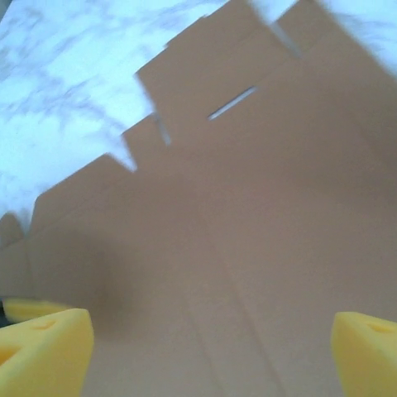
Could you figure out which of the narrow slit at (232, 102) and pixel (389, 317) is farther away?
The narrow slit at (232, 102), by depth.
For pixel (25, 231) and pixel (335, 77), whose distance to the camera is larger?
Pixel (25, 231) is deeper.
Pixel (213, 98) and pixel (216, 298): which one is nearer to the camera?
Should be pixel (216, 298).
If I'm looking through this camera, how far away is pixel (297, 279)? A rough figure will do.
About 266 mm.
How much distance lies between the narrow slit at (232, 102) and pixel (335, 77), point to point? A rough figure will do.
My estimate is 105 mm.
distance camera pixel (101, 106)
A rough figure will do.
430 mm, roughly.
